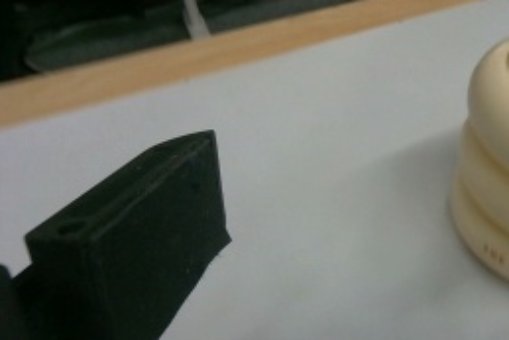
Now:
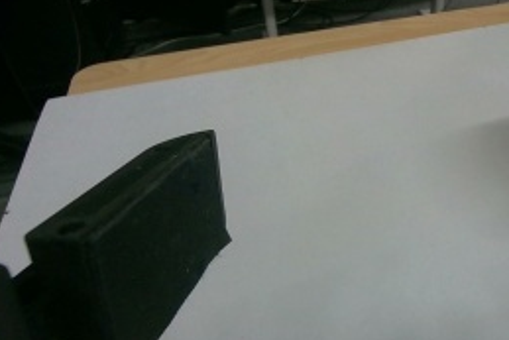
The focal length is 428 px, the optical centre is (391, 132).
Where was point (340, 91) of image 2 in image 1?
[231, 123]
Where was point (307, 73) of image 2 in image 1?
[192, 101]
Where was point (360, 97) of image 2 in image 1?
[254, 129]
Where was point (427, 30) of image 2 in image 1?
[340, 26]
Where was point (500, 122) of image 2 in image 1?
[414, 149]
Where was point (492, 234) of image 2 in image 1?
[401, 308]
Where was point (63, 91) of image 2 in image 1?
out of view
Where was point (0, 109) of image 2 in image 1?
out of view
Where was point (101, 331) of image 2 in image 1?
on the gripper
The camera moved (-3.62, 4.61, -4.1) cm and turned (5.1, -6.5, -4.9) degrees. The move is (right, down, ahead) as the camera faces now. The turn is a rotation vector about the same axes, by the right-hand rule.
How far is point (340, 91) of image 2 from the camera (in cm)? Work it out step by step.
In image 1: (231, 123)
Lens distortion: small
With the camera's turn undone = (231, 123) rotated by (-5.1, 6.5, 4.9) degrees = (284, 150)
Shift in y = 150 - 91 = 59 px
Pixels from centre = 150 - 132 = 18 px
Depth = (focal length × move down - pixels from centre × move ahead) / shift = (428 × 4.61 - 18 × (-4.1)) / 59 = (1973.08 - (-73.8)) / 59 = 2046.88 / 59 = 34.7 cm
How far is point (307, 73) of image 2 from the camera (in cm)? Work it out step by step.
In image 1: (192, 101)
Lens distortion: small
With the camera's turn undone = (192, 101) rotated by (-5.1, 6.5, 4.9) degrees = (251, 126)
Shift in x = 251 - 307 = -56 px
Pixels from centre = 251 - 391 = -140 px
Depth = (focal length × move right - pixels from centre × move ahead) / shift = (428 × (-3.62) - (-140) × (-4.1)) / (-56) = (-1549.36 - 574) / (-56) = -2123.36 / (-56) = 37.9 cm
